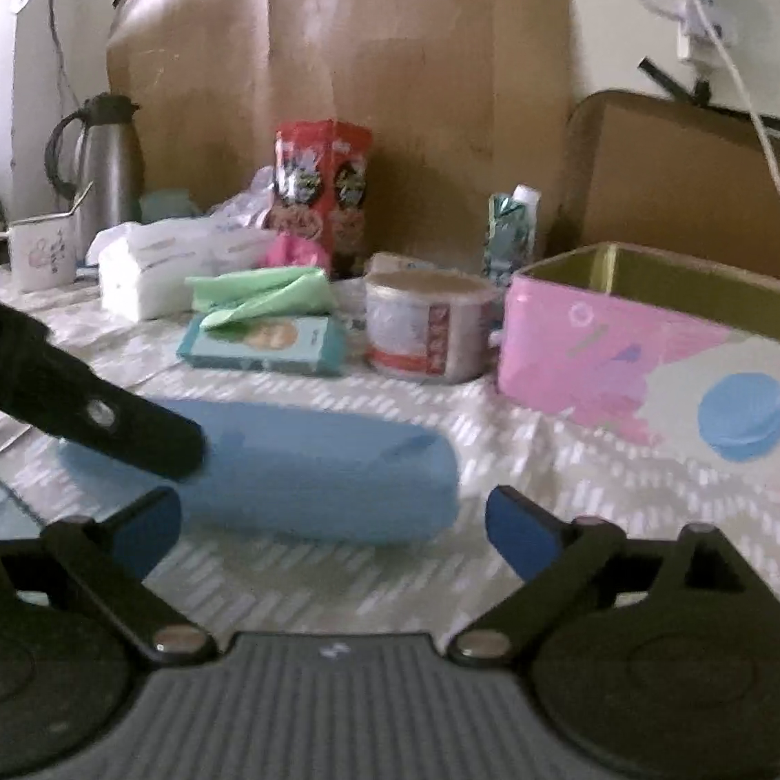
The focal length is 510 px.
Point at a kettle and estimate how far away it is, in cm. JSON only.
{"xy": [109, 153], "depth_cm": 63.9}
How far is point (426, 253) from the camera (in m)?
0.602
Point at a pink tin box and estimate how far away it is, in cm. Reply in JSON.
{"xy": [763, 380], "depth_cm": 17.0}
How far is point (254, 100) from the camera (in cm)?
63.9
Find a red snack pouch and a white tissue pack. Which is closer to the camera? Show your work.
Red snack pouch: at (319, 156), depth ≈ 51.0 cm
White tissue pack: at (147, 262), depth ≈ 38.2 cm
Depths: 38.2 < 51.0
Answer: white tissue pack
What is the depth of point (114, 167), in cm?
64.7
